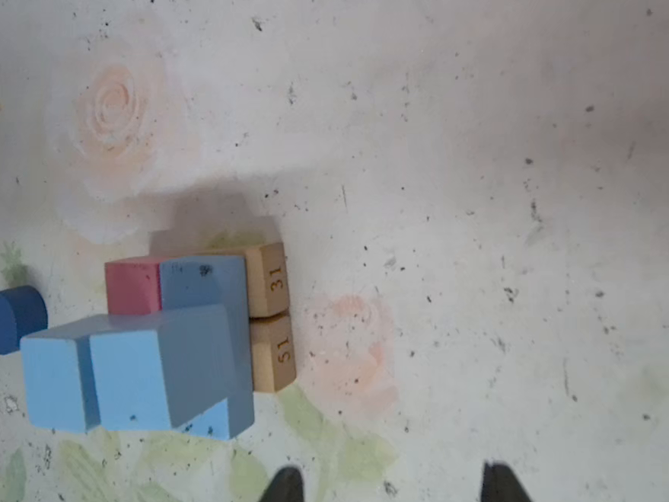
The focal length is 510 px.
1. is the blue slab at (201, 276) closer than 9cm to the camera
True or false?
false
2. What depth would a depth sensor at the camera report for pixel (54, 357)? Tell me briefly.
About 18.5cm.
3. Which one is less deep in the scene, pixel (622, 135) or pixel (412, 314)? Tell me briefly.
Going with pixel (622, 135).
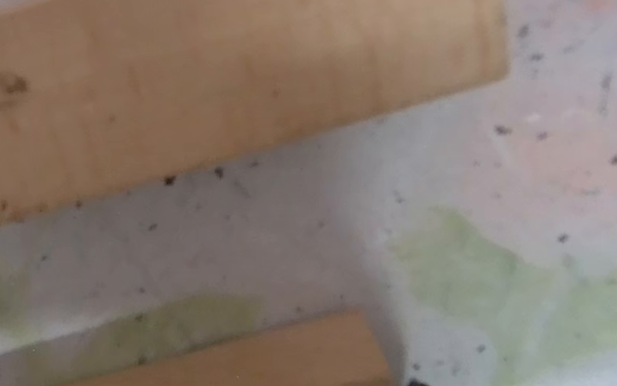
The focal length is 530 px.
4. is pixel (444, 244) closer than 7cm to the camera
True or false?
false
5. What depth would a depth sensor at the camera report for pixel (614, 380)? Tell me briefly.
About 12.1cm.
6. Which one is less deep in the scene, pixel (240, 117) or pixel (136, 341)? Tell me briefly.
Going with pixel (240, 117).
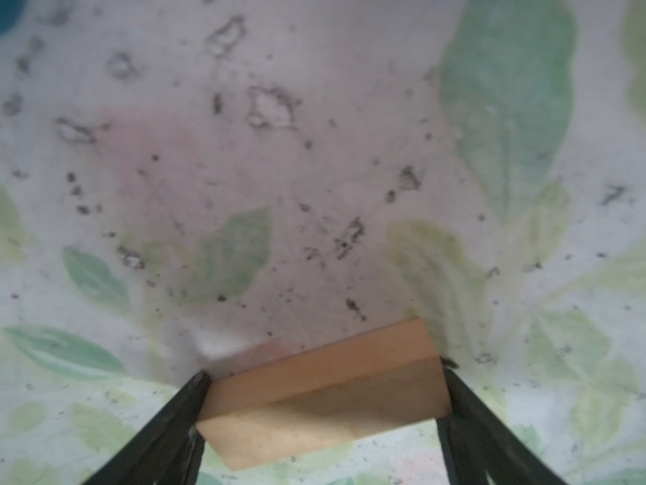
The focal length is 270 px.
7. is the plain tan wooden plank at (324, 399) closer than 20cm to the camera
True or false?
true
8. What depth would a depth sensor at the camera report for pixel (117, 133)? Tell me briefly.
About 6.5cm.
